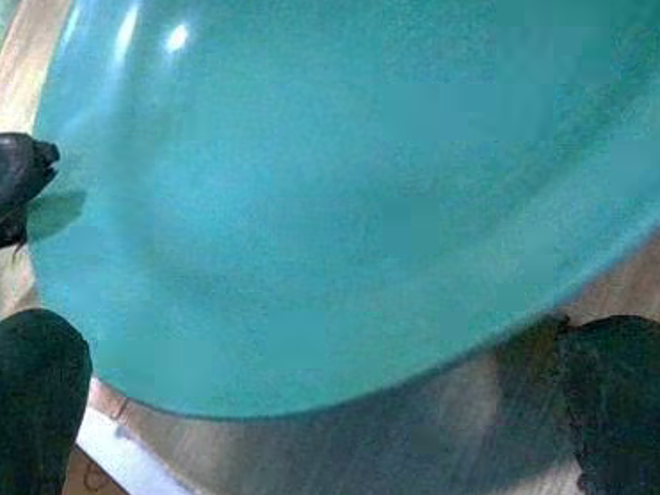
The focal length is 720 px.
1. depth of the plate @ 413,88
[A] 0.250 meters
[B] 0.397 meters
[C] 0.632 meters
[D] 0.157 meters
D
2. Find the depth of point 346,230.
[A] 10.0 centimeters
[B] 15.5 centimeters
B
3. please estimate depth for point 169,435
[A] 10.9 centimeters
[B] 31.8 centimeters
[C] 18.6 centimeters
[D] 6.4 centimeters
C
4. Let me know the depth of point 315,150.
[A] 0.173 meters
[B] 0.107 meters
A
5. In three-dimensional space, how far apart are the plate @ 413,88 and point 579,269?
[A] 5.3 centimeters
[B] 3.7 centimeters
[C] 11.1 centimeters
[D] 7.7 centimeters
D
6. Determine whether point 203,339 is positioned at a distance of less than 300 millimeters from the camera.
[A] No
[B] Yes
B
